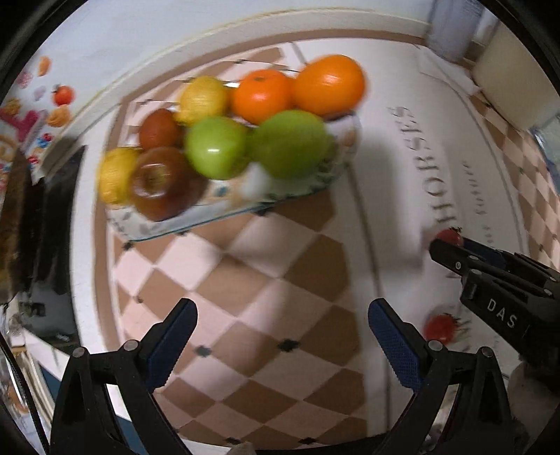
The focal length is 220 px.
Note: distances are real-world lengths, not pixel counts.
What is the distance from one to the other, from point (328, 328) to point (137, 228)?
208mm

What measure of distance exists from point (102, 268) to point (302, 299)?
0.846 ft

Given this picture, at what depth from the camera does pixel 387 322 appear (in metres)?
0.086

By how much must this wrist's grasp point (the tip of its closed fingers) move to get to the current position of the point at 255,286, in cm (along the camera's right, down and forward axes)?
(-2.2, 0.7, 5.0)

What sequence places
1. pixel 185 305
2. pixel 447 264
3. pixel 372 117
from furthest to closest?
1. pixel 372 117
2. pixel 447 264
3. pixel 185 305

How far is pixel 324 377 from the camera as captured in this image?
15.9cm

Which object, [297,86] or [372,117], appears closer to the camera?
[297,86]

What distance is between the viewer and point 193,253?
7.61 inches

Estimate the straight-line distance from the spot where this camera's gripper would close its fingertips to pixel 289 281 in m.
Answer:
0.048

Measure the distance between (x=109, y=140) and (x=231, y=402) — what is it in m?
0.419

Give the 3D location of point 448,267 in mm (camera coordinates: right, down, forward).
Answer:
(124, 22, 124)

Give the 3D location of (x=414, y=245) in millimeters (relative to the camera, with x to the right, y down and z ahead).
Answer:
(119, 7, 167)

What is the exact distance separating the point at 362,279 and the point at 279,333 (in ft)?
0.276

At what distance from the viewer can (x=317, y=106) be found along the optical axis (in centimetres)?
13.9

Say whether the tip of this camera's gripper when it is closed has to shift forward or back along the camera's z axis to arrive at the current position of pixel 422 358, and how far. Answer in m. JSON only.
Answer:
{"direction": "back", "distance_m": 0.074}

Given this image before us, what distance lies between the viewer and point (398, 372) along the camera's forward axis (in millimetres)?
67

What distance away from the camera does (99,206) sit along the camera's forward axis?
227 mm

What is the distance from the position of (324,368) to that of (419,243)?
0.140 meters

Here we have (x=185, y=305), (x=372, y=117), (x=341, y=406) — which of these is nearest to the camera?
(x=185, y=305)

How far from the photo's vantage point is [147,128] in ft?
0.529

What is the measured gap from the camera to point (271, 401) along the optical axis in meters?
0.161

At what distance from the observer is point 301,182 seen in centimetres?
16.5

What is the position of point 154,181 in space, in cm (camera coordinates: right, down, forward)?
(-9.5, -4.3, 13.8)

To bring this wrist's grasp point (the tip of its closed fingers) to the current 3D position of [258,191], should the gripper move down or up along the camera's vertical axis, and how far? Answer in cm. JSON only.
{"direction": "up", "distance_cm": 7.4}

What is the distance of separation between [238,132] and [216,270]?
4.74 inches

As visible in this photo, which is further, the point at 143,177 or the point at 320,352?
the point at 320,352

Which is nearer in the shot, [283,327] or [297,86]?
[297,86]
